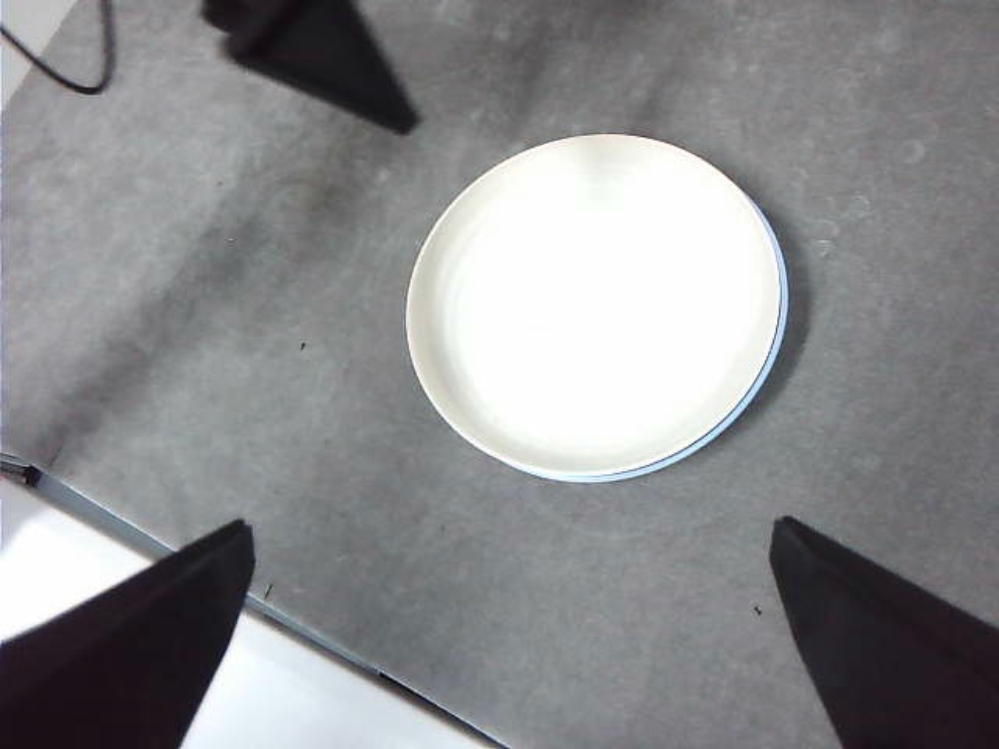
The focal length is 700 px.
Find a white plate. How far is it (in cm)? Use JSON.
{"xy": [598, 300], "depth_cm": 40.8}
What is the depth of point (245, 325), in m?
0.50
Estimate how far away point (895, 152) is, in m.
0.39
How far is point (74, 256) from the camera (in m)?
0.59
